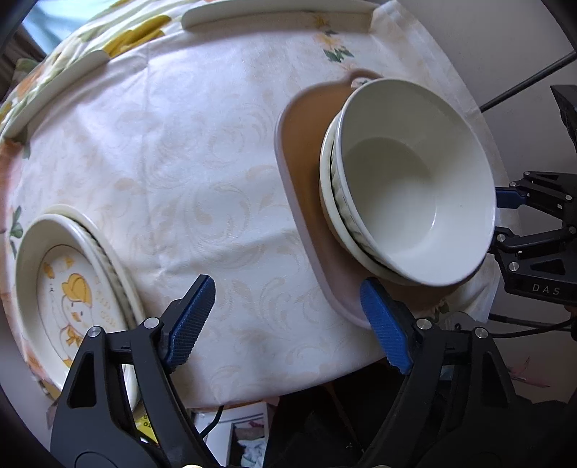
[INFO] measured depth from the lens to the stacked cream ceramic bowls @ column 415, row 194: 5.7 inches
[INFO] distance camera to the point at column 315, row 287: 6.1 inches
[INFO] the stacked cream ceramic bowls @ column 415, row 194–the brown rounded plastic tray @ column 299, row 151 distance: 3.7 inches
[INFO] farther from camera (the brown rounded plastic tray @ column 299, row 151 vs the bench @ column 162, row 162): the bench
